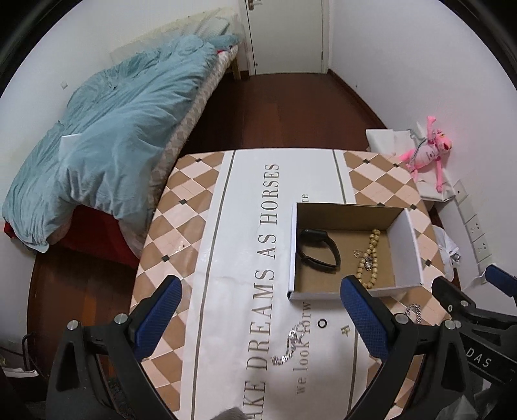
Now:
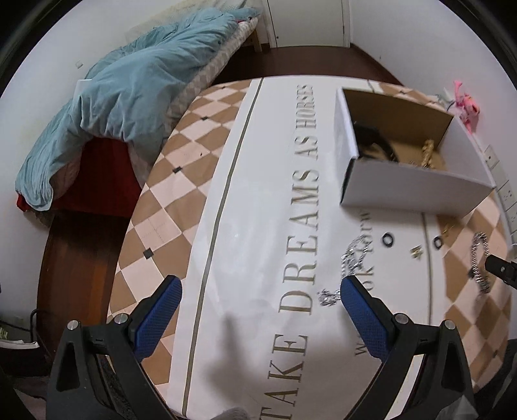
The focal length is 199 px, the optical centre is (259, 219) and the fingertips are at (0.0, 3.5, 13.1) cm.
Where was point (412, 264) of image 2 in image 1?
[341, 339]
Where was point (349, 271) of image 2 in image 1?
[291, 345]
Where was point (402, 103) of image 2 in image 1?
[352, 207]
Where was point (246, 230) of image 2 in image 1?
[222, 316]
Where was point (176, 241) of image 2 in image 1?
[174, 320]
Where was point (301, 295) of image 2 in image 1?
[260, 359]
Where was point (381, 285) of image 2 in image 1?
[314, 353]
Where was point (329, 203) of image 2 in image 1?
[280, 298]
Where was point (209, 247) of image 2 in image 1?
[198, 327]
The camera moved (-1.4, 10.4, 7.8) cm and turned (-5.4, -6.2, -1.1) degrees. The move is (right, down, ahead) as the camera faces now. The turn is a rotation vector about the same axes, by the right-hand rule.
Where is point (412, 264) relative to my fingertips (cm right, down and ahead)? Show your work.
Same point in image 1: (341, 339)
Lens distortion: too large to triangulate
Depth: about 14.8 cm
Right of the camera: about 14.9 cm
Down from the camera: about 4.4 cm
Offset = (right, down, depth) - fingertips = (14.9, 4.4, 14.8) - (0.0, 3.5, 13.1) = (14.9, 0.9, 1.7) cm
Would closing now pinch that exact spot? no
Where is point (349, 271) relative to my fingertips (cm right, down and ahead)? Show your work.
Same point in image 1: (291, 345)
Lens distortion: too large to triangulate
Depth: about 16.0 cm
Right of the camera: about 8.0 cm
Down from the camera: about 4.6 cm
Offset = (right, down, depth) - fingertips = (8.0, 4.6, 16.0) - (0.0, 3.5, 13.1) = (8.0, 1.1, 2.9) cm
Would closing now pinch that exact spot? no
